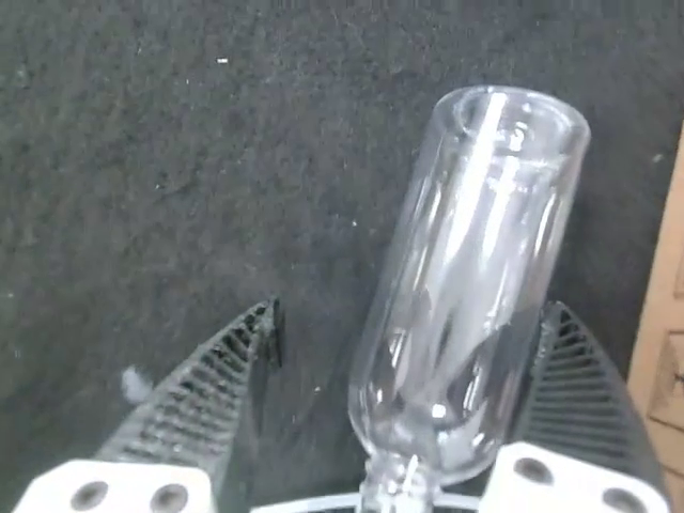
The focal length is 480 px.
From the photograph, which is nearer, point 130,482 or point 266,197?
point 130,482

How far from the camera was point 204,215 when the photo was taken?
0.487 ft

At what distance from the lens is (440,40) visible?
143 mm

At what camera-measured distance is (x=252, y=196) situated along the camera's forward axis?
0.15 m

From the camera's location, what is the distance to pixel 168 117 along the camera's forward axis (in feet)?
0.50

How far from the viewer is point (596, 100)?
135 mm

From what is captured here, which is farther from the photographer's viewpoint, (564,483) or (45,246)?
(45,246)

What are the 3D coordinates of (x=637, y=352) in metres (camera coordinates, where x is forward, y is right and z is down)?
(0.127, 0.078, 0.027)

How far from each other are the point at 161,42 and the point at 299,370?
11.2cm

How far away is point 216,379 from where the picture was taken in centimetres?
11.3

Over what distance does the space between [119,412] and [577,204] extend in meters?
0.14

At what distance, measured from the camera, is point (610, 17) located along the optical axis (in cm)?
13.7

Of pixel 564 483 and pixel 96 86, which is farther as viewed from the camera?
pixel 96 86

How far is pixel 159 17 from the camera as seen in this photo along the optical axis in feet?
0.52

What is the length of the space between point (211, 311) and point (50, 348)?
0.05m

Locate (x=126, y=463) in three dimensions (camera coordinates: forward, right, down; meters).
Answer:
(0.090, -0.038, 0.039)
